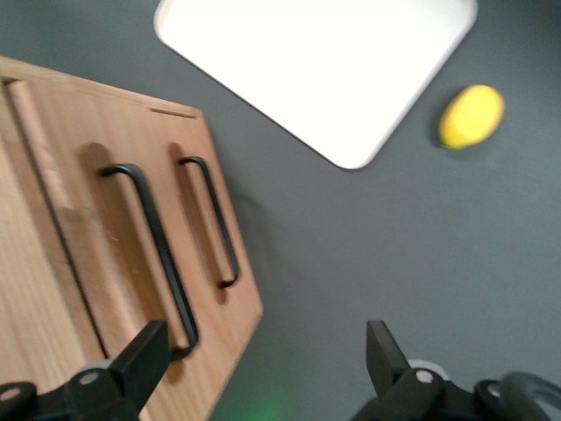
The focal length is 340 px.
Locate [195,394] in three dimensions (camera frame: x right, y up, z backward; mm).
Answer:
(-85, -173, -317)

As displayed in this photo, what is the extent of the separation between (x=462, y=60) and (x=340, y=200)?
24.6 cm

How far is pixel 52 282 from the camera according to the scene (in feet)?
0.701

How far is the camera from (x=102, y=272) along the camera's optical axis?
0.808ft

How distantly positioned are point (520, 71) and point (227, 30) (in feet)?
1.315

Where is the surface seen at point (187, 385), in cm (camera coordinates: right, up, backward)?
(-9.0, -16.1, -30.9)

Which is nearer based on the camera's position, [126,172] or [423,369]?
[423,369]

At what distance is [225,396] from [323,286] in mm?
292

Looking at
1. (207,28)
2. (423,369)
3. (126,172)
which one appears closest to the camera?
(423,369)

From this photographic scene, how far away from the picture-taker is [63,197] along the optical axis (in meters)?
0.231

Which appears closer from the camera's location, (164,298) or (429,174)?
(164,298)

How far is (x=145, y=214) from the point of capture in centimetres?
26.9

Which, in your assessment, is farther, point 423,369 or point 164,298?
point 164,298

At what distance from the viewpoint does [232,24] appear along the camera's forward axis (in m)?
0.488

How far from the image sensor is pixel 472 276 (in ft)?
1.611

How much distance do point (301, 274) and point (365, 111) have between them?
268 millimetres

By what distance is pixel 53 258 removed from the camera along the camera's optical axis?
0.710ft

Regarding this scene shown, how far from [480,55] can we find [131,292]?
492 millimetres

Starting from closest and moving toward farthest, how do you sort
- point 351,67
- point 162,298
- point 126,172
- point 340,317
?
1. point 126,172
2. point 162,298
3. point 351,67
4. point 340,317

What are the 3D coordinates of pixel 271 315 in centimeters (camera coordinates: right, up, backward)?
(-2.2, -17.7, -57.1)

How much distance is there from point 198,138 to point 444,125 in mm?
335

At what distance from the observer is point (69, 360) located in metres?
0.215

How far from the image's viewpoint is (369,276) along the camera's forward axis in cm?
52.3
